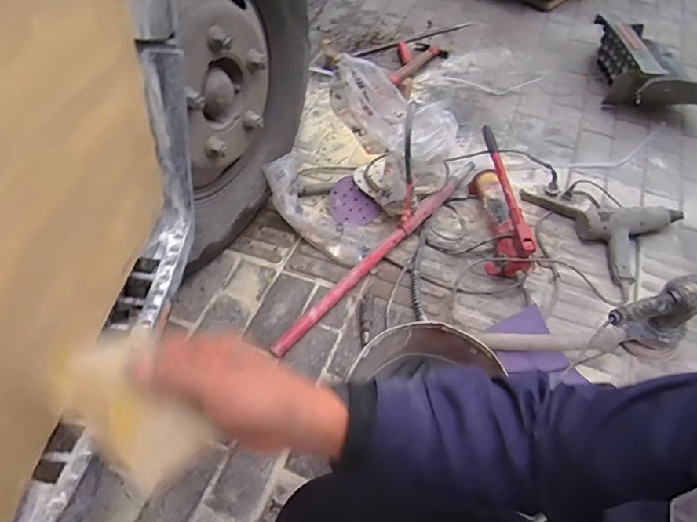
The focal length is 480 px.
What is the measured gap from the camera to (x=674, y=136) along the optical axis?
1328 millimetres

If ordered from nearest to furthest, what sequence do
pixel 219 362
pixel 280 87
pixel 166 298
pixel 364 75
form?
pixel 219 362, pixel 166 298, pixel 364 75, pixel 280 87

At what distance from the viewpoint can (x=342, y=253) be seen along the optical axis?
3.734ft

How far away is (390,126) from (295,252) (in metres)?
0.371

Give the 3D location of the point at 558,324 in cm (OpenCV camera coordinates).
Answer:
(46.5, 14.2, 102.0)

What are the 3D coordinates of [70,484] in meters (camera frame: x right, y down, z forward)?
(-0.258, 0.209, 0.475)

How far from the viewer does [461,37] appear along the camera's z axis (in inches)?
66.56

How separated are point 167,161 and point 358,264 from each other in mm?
571

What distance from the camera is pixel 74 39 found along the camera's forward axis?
435 mm

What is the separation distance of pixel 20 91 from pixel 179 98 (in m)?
0.210

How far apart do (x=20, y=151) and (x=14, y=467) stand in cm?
25.8

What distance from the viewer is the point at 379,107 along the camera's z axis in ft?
3.427

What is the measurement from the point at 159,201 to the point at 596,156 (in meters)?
1.165

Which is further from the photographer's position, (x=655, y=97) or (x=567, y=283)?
(x=655, y=97)

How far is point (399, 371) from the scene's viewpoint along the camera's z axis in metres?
0.823

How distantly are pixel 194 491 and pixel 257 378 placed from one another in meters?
0.645

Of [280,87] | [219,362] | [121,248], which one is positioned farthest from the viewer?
[280,87]

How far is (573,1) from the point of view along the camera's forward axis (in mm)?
1877

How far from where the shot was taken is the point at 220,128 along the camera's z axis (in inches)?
38.00

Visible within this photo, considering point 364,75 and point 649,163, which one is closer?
point 364,75

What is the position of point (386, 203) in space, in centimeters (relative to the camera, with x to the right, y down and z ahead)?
(9.2, -13.6, 113.2)

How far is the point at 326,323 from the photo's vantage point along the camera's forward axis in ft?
3.444

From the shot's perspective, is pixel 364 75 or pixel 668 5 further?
pixel 668 5
